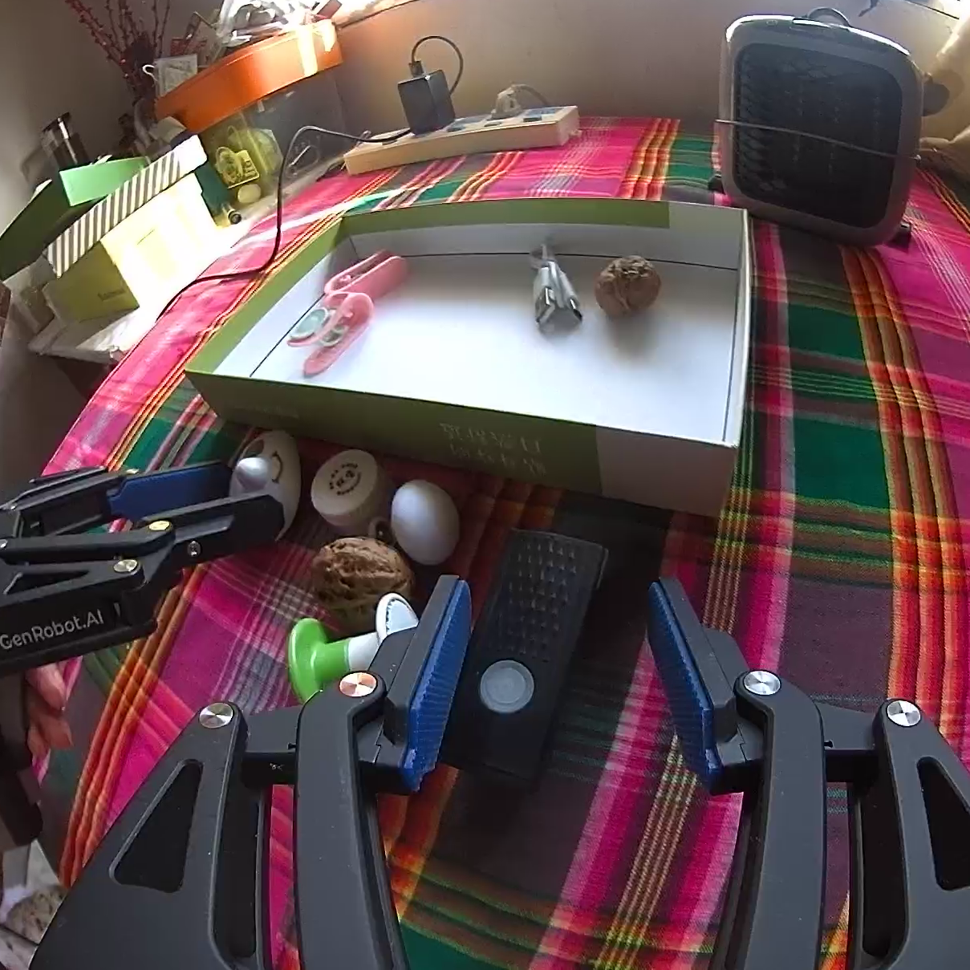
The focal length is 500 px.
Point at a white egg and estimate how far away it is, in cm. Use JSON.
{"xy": [426, 519], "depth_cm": 13.7}
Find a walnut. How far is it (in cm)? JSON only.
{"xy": [355, 573], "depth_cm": 12.4}
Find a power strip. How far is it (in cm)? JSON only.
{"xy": [537, 127], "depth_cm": 37.4}
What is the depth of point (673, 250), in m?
0.224
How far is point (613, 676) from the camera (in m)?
0.124
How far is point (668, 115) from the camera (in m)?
0.453
